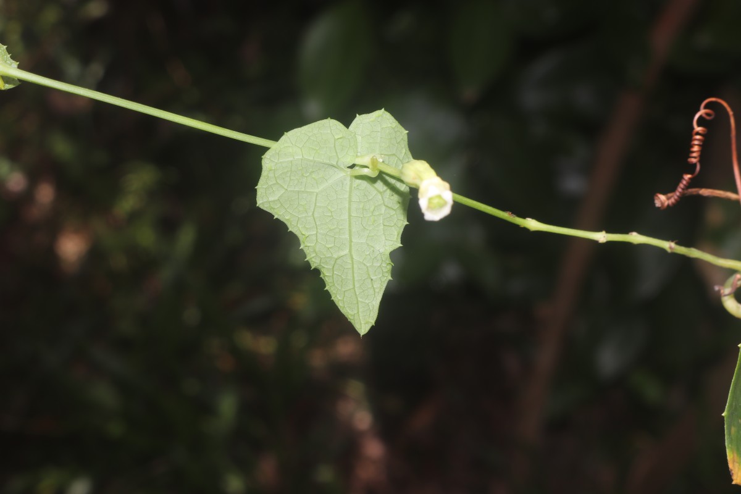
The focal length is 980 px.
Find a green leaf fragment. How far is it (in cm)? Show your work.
Position in the image: (341, 205)
Edge pixels: (323, 121), (366, 331)
Apparent size = √((366 - 323)² + (331 - 121)²) = 214 px
Physical size ≈ 5.2 cm
Depth = focal length · physical size / apparent size = 980 · 5.2 / 214 = 23.8 cm
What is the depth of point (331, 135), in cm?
23.5
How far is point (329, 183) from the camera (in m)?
0.24
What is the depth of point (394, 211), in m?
0.24
